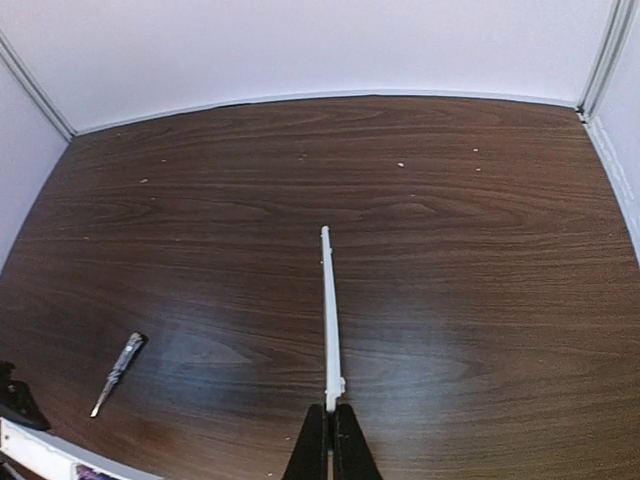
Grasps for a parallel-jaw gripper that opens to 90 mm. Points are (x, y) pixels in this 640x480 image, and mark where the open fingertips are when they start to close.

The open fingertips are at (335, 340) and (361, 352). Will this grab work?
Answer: No

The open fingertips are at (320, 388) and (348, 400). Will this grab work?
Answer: Yes

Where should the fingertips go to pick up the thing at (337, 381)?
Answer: [[308, 388], [361, 382]]

